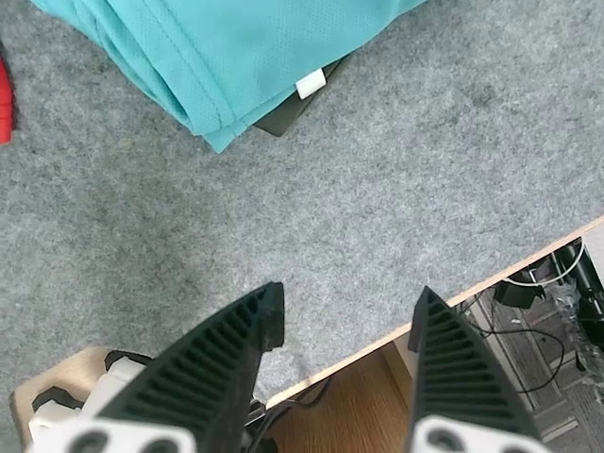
Say the depth of the spot at pixel <16, 269>. Use cm.

23.4cm

Is the teal shirt near <218, 48> at a shallower depth than the spot at pixel <570, 353>?

yep

How do the spot at pixel <367, 39> and the spot at pixel <394, 185> compare, which is closer to the camera?

the spot at pixel <367, 39>

In this photo, does the spot at pixel <134, 344> lie less than 34cm from the point the shot was taken from?

yep

